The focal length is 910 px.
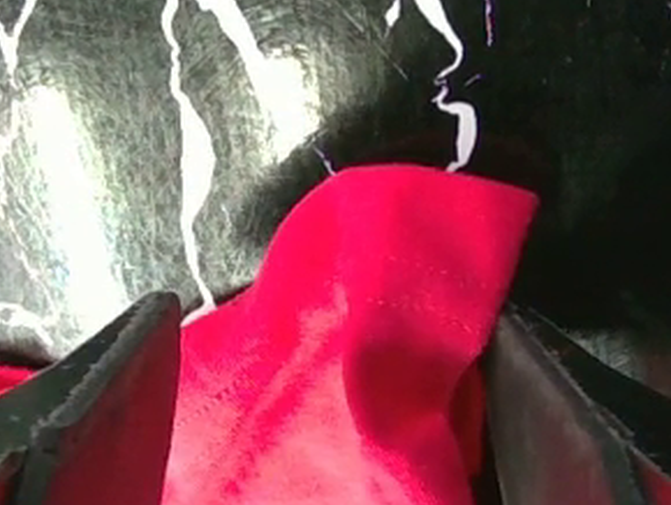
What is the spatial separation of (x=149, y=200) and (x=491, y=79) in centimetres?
6.7

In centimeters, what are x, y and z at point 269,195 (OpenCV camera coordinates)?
(-1.1, -1.0, 15.7)

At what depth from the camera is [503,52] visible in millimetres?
133

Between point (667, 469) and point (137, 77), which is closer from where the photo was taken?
point (667, 469)

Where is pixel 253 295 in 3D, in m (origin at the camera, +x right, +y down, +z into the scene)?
(-0.013, 0.007, 0.150)

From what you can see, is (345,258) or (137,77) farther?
(137,77)

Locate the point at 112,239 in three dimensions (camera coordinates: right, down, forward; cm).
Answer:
(-4.2, -0.3, 17.2)

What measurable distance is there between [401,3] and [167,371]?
0.07 metres

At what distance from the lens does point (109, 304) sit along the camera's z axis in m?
0.18

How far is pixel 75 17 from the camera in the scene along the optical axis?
0.15m

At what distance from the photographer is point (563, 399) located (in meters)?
0.10

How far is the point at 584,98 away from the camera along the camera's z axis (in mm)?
132

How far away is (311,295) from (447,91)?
0.04 meters

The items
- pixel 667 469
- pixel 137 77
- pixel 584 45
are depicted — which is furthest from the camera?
pixel 137 77

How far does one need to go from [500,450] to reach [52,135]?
3.80 inches

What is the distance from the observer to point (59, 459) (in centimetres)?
8.8

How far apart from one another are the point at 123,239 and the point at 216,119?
0.109ft

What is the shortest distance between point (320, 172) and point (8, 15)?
0.06 meters

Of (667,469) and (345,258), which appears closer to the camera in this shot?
(667,469)

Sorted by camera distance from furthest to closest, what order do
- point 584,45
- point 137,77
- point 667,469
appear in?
point 137,77 → point 584,45 → point 667,469

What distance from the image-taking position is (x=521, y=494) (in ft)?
0.40

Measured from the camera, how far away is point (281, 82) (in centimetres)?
14.7

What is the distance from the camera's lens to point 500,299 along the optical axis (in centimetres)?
13.3
